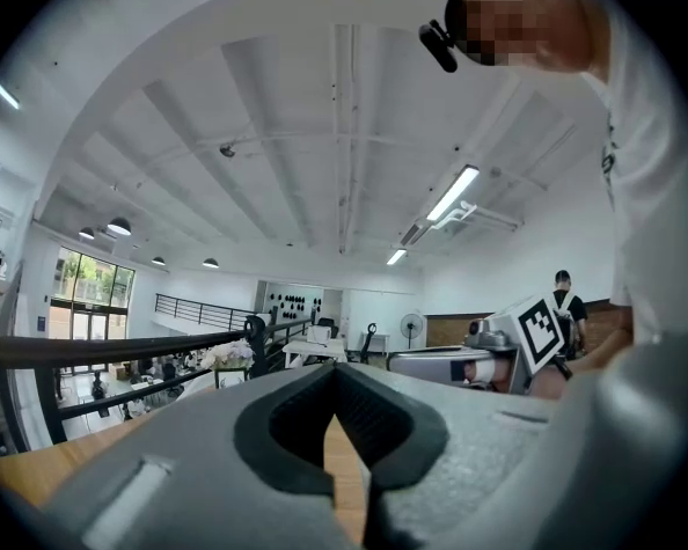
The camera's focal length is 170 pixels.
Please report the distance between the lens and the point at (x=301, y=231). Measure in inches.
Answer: Around 201.6 in.
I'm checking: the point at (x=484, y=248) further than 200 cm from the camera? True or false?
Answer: true
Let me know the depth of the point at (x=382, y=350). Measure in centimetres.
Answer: The point at (x=382, y=350) sits about 566.5 cm away.
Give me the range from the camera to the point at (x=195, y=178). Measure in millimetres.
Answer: It's roughly 2894 mm from the lens.
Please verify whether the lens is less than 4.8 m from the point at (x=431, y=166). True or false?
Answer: true
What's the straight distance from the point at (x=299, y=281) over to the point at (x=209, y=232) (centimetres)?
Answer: It comes to 384.6 cm.
